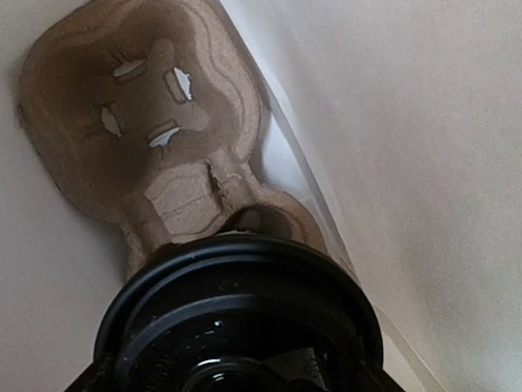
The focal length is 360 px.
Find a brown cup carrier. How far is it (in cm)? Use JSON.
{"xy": [141, 105], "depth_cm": 21.0}
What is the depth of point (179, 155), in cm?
21.8
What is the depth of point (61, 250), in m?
0.20
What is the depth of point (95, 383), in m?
0.07
